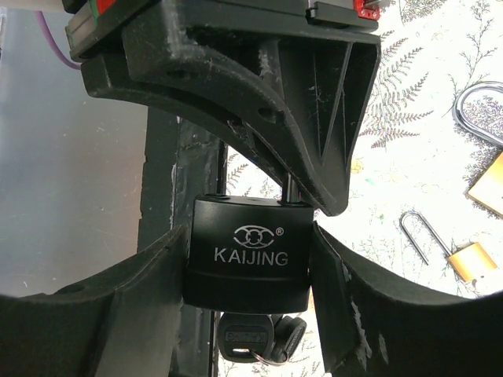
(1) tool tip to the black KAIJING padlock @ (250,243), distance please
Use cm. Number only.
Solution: 2.2
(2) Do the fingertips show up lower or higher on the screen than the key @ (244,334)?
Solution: higher
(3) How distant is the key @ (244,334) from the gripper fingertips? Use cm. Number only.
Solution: 4.5
